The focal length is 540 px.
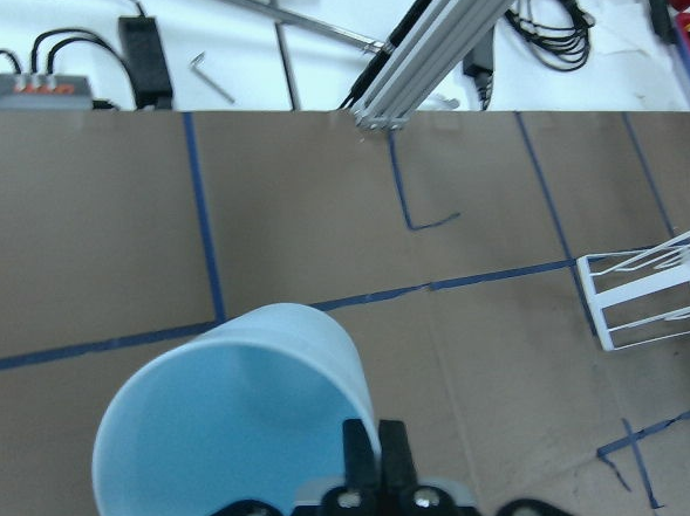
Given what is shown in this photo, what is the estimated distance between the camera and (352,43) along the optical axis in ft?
2.74

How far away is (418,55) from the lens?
542 millimetres

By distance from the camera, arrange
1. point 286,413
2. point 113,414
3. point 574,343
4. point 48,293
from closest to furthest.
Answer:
point 113,414 → point 286,413 → point 48,293 → point 574,343

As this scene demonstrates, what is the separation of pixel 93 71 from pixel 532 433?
676 millimetres

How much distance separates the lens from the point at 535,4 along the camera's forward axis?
1.08 metres

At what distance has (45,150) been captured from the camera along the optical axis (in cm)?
52.5

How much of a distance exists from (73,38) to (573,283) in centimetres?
71.7

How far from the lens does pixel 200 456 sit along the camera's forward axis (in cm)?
19.0

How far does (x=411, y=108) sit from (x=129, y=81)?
0.34 m

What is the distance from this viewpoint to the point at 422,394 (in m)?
0.60

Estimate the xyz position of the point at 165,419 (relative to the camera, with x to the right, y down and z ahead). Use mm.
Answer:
(-61, 55, 185)

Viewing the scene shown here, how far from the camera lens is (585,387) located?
698mm

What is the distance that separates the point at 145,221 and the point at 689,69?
4.029ft

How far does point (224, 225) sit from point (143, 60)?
25.1 cm

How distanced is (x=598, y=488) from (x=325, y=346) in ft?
2.05

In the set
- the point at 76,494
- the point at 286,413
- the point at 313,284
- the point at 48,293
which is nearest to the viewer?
the point at 286,413

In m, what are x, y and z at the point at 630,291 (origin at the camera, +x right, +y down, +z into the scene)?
(0.365, 0.043, 0.693)

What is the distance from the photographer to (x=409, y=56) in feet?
1.79

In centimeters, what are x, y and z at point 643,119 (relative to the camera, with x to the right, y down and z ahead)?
(52.5, -24.3, 95.2)

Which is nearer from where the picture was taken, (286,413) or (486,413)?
(286,413)

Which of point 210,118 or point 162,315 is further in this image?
point 210,118

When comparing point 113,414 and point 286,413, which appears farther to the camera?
point 286,413

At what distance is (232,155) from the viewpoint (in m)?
0.60
